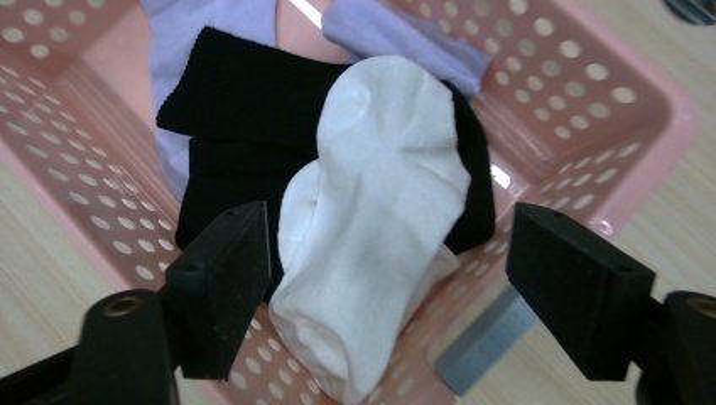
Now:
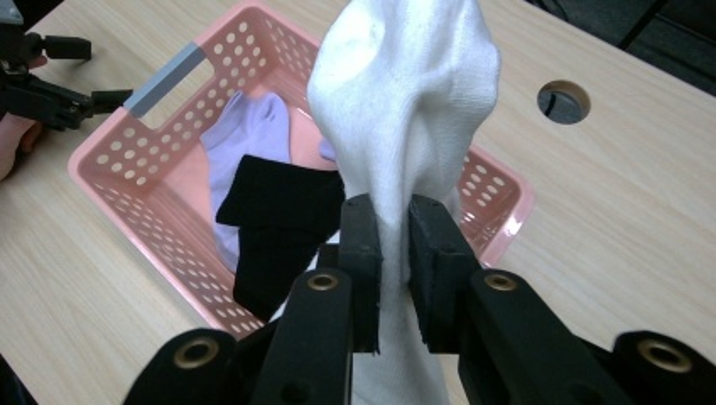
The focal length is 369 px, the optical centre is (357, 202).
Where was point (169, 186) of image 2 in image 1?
[90, 66]
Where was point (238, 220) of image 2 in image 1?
[190, 127]
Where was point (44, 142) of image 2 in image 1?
out of view
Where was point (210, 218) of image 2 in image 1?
[150, 119]
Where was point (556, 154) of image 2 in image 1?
[674, 71]
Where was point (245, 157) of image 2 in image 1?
[207, 32]
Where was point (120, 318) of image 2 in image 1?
[18, 253]
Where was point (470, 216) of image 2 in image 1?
[533, 150]
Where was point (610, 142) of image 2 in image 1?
out of view
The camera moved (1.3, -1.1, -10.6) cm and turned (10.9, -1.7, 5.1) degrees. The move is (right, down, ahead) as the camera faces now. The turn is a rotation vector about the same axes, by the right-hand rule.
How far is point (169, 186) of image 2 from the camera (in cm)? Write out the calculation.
Same point in image 1: (90, 66)
Lens distortion: small
Corrected for the turn = (90, 66) rotated by (-10.9, 1.7, -5.1) degrees = (110, 165)
Disparity in x = 110 − 169 = -59 px
Pixels from centre = 110 − 357 = -247 px
Depth = (focal length × move right − pixels from centre × move ahead) ÷ disparity = (369 × 1.3 − (-247) × (-10.6)) ÷ (-59) = (479.7 − 2618.2) ÷ (-59) = -2138.5 ÷ (-59) = 36.2 cm
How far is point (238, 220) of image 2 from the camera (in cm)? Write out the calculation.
Same point in image 1: (190, 127)
Lens distortion: small
Corrected for the turn = (190, 127) rotated by (-10.9, 1.7, -5.1) degrees = (203, 213)
Disparity in x = 203 − 238 = -35 px
Pixels from centre = 203 − 357 = -154 px
Depth = (focal length × move right − pixels from centre × move ahead) ÷ disparity = (369 × 1.3 − (-154) × (-10.6)) ÷ (-35) = (479.7 − 1632.4) ÷ (-35) = -1152.7 ÷ (-35) = 32.9 cm
